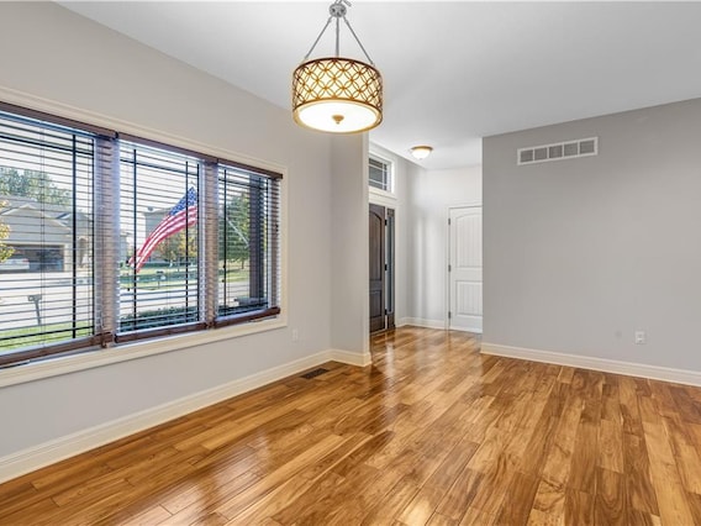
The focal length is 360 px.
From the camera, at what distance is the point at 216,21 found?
2.44 metres

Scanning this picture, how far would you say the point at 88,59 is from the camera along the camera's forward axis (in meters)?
2.45

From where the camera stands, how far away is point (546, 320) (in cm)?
421

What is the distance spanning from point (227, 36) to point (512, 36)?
6.60 ft

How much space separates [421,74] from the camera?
304 centimetres

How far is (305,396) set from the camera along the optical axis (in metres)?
3.26

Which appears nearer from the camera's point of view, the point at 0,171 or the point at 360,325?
the point at 0,171

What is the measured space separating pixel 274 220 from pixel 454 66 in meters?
2.18

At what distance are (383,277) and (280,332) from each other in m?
2.66

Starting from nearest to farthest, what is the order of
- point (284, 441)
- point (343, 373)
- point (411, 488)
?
point (411, 488)
point (284, 441)
point (343, 373)

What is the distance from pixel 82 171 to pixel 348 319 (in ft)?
9.23

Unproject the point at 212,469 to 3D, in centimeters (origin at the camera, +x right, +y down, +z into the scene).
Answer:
(-81, 123, 218)

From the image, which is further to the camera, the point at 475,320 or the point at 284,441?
the point at 475,320

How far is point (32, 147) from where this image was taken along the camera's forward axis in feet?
7.35

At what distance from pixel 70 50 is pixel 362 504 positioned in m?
3.22

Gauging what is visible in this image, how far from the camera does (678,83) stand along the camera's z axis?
3116 mm

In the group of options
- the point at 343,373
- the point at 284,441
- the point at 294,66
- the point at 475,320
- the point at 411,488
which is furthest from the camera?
the point at 475,320

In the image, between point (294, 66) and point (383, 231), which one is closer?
point (294, 66)

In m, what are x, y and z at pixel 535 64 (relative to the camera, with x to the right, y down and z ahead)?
(1.49, -1.60, 2.85)

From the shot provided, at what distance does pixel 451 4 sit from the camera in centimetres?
219

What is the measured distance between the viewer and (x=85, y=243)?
246 cm

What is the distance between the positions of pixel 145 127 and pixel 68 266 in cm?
110

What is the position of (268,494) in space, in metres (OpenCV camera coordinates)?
(-0.43, 1.23, 1.94)
